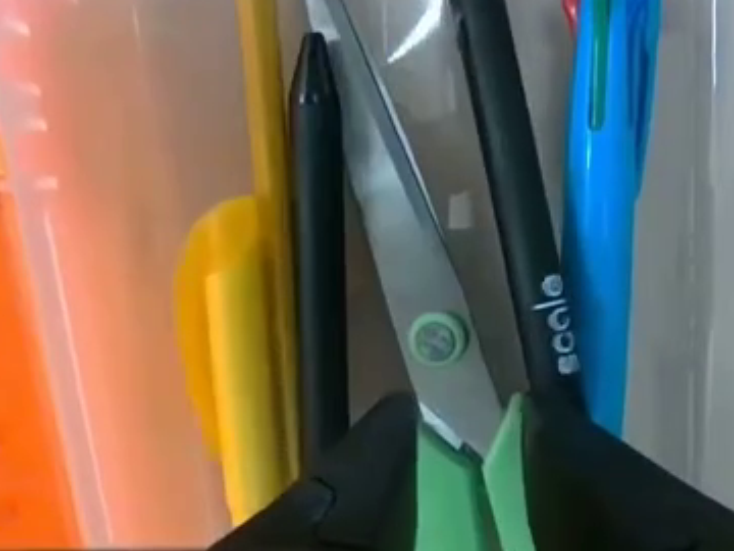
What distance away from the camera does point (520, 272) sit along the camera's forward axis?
0.112m

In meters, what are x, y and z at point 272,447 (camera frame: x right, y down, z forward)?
(-0.018, 0.034, 0.129)

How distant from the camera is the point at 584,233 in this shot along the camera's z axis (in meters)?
0.121

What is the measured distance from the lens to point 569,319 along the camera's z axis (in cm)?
11.9

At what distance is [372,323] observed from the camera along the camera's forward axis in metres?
0.130

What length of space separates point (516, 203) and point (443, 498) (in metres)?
0.059

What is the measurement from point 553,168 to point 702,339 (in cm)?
5.1

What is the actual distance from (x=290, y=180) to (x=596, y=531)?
82mm

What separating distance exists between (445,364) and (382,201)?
3.3 centimetres

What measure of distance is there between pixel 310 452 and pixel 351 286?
3.3 centimetres

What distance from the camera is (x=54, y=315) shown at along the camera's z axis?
0.447 ft

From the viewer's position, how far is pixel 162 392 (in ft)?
0.442

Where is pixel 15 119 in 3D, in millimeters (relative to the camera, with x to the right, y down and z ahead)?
(-66, -29, 131)

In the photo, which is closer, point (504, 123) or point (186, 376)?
point (504, 123)

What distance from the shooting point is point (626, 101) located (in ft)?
0.387

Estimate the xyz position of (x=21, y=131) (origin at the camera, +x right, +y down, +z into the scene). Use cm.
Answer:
(-6.5, -2.7, 13.1)

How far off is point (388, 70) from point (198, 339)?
6.2 cm

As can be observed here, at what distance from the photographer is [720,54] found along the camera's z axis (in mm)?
130

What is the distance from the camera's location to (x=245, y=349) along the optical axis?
0.413 feet
